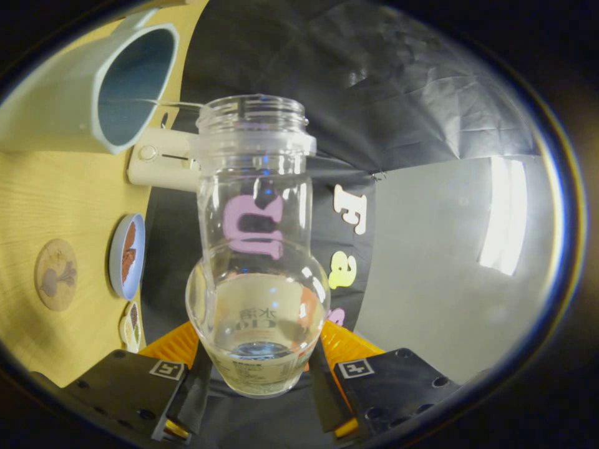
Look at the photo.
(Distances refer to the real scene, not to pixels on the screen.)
As the crow flies, the point at x=374, y=138 to the point at x=145, y=323 is 161.8 cm.
From the camera's viewpoint, the closer of the point at x=349, y=168 and the point at x=374, y=138 is the point at x=374, y=138.
The additional distance from the camera to the point at x=426, y=291, beyond the point at x=117, y=252, is 105.8 cm.
The z-distance from the camera to the point at x=145, y=323 is 56.9 cm.
Of the point at x=185, y=222 and the point at x=107, y=232, the lower depth value goes to the point at x=107, y=232.
